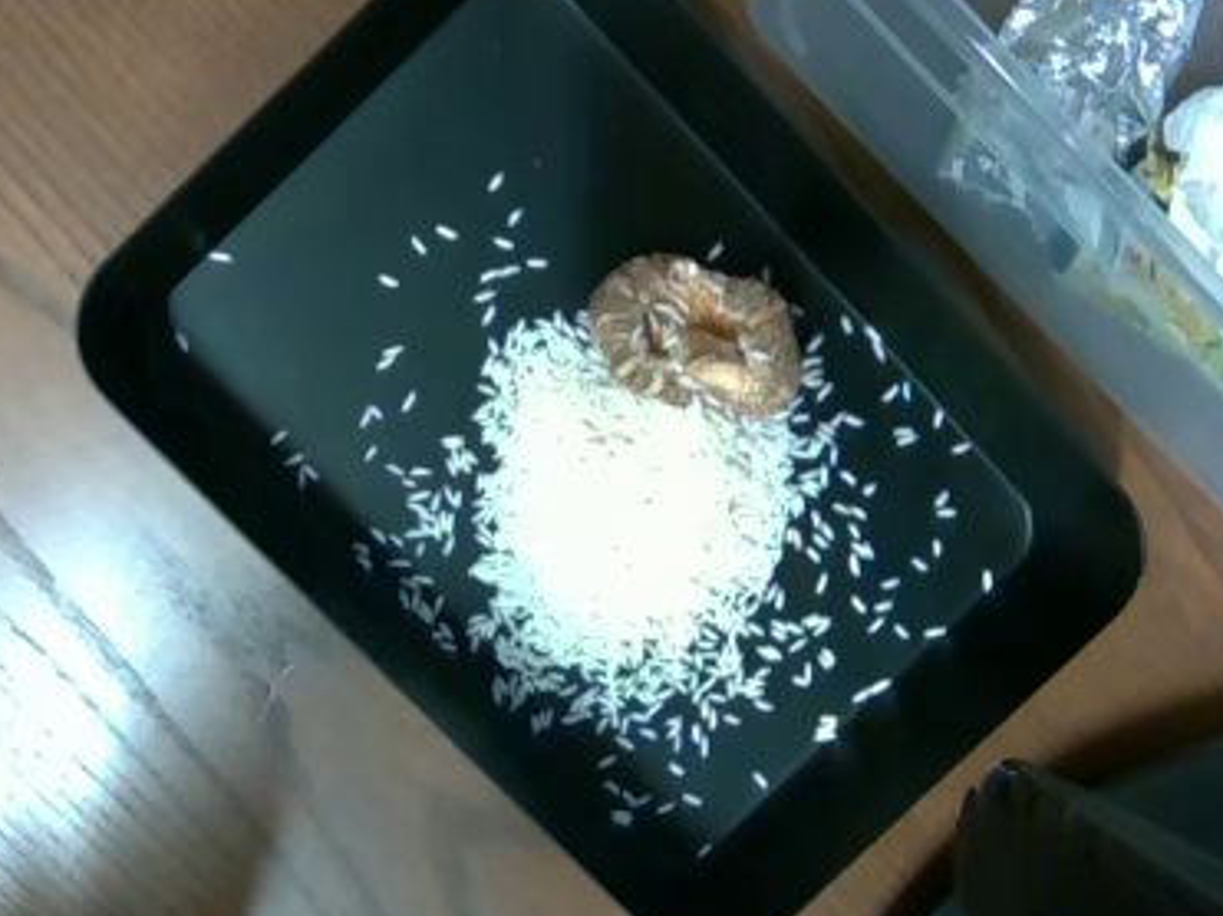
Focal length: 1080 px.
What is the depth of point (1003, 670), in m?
0.330
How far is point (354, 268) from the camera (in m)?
0.325
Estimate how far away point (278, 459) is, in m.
0.330
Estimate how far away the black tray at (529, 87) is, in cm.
31.9
